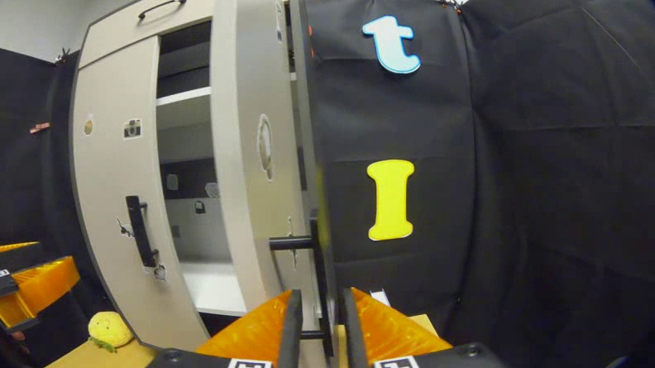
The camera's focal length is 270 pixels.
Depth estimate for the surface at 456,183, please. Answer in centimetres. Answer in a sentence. Measured from the camera, the surface at 456,183 is 84.6 cm away.
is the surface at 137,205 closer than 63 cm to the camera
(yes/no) yes
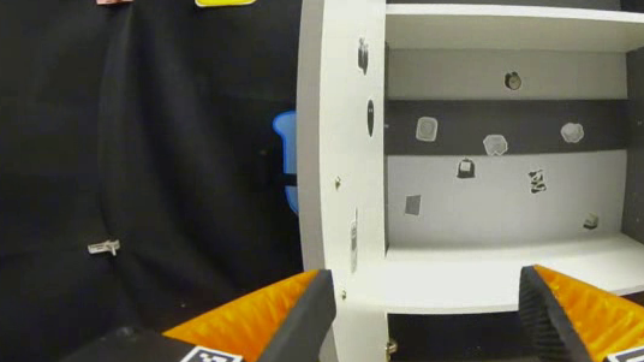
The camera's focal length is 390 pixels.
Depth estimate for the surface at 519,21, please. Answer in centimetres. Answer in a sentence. Measured from the camera, the surface at 519,21 is 41.4 cm away.
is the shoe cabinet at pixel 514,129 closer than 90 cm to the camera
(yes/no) yes
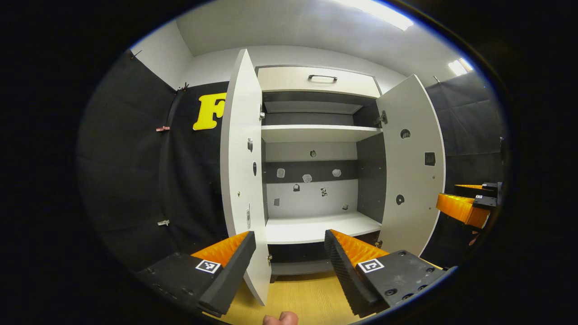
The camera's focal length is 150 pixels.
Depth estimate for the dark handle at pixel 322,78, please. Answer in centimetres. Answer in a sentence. Measured from the camera, the dark handle at pixel 322,78 is 45.3 cm away.
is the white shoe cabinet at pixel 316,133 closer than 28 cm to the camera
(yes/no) no
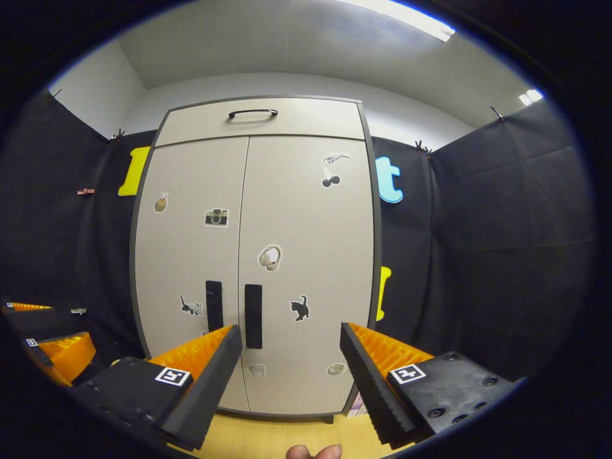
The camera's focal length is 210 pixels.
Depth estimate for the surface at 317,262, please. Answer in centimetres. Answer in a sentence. Measured from the camera, the surface at 317,262 is 37.8 cm away.
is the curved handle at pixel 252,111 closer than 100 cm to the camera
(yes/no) yes
